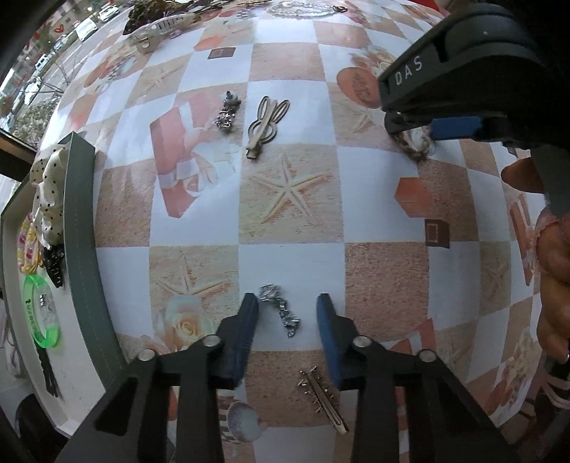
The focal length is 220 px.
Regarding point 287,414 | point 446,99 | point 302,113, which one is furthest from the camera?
point 302,113

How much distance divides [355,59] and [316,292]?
213 mm

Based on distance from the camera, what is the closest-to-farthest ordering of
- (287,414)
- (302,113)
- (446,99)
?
(446,99) → (287,414) → (302,113)

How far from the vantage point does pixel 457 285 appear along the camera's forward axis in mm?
130

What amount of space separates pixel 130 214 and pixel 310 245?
0.426 feet

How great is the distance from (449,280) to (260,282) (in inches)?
5.41

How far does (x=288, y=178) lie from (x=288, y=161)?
1.2 centimetres

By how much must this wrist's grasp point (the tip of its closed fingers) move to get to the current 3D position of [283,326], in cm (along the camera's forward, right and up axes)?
(-0.4, -0.2, -1.6)

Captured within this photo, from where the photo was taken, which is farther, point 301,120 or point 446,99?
point 301,120

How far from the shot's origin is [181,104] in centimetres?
13.9

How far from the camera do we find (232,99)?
134mm

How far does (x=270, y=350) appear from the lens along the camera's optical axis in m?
0.124

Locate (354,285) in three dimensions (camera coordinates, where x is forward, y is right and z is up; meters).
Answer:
(0.129, 0.041, -0.026)

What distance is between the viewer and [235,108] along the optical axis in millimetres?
139

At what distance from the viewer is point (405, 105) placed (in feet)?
0.278

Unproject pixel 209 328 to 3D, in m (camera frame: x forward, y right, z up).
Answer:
(0.125, -0.049, -0.053)

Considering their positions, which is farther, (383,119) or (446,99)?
(383,119)

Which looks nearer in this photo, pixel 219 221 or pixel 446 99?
pixel 446 99

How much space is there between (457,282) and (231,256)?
0.546ft

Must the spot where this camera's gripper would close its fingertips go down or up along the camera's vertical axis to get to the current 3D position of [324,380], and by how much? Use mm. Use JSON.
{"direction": "down", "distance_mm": 55}

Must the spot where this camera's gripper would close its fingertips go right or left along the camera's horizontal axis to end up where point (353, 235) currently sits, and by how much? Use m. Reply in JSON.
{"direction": "right", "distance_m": 0.041}

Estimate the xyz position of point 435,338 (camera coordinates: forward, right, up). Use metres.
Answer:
(0.126, 0.111, -0.072)

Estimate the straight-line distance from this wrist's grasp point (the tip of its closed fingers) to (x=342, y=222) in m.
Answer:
0.059

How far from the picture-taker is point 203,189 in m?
0.133

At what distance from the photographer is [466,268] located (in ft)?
0.433

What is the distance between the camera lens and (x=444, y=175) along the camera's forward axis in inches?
5.46

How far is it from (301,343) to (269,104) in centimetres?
16.7
